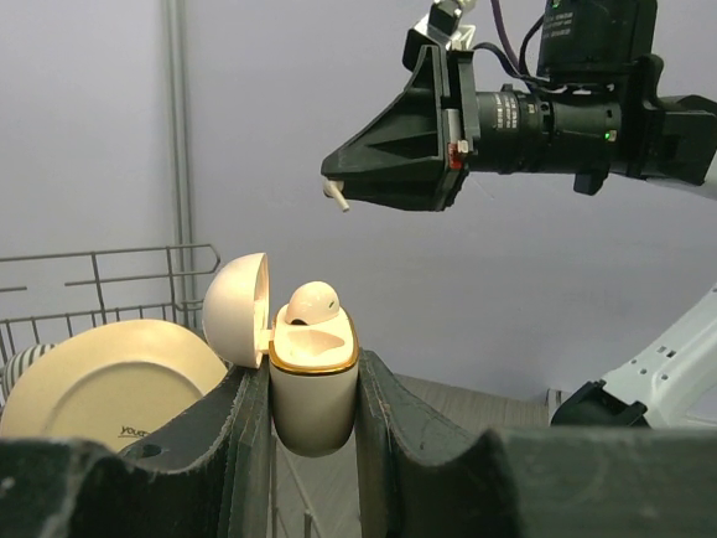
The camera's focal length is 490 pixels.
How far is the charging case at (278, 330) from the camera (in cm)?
12.2
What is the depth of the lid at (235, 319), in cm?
12.2
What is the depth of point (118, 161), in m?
0.834
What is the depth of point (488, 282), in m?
0.781
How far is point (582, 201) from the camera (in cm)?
69.9
